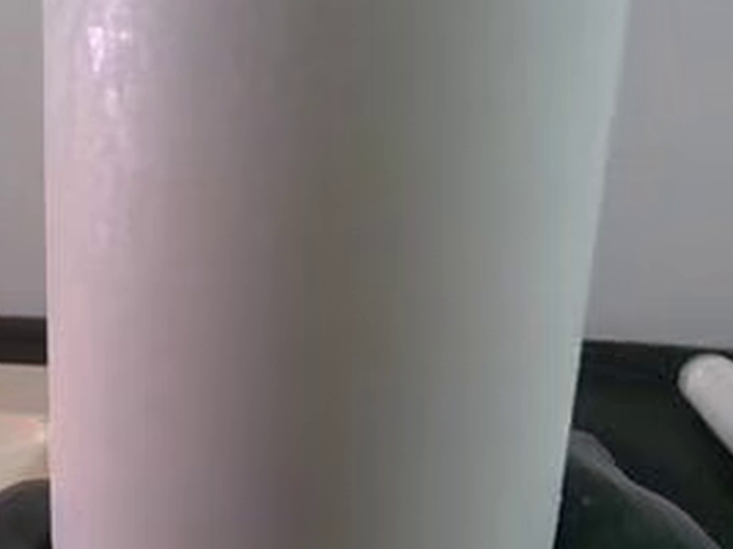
<question>what is distance of the surface at 317,207 to the camera</question>
<answer>60 mm</answer>
<question>At what distance from the camera does the surface at 119,481 appear?</question>
<answer>64 mm</answer>
<question>distance camera the surface at 588,223</question>
<answer>69 mm</answer>
<question>what is distance of the surface at 520,215 to the camera</question>
<answer>64 mm</answer>
